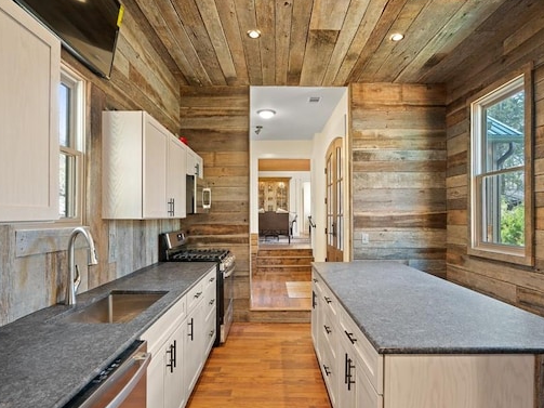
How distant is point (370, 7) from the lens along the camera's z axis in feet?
7.92

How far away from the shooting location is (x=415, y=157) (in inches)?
149

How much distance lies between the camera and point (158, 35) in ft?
9.22

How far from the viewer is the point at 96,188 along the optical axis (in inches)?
84.0

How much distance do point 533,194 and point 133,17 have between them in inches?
129

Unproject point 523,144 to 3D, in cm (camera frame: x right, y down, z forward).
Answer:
(199, -47, 259)

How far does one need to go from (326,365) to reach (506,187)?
220 centimetres

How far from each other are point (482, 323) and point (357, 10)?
221cm

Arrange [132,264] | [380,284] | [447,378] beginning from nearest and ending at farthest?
[447,378]
[380,284]
[132,264]

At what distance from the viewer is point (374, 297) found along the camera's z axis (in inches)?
74.6

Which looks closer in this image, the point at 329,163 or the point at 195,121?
the point at 195,121

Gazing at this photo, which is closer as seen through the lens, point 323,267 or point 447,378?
point 447,378

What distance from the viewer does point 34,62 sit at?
1192 mm

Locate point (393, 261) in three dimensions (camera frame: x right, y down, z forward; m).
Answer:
(1.25, 0.59, 3.40)

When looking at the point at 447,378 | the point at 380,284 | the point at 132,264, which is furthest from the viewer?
the point at 132,264

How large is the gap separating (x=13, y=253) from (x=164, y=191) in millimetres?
1231

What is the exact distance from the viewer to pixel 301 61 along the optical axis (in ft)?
10.8

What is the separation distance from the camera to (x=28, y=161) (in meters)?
1.15

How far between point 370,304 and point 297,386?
4.05 feet

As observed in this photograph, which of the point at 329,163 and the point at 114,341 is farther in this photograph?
the point at 329,163

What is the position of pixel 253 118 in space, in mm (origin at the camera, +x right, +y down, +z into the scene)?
(-289, -1359, 5337)

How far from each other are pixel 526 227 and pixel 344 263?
1.45m

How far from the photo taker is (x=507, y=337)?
1288mm
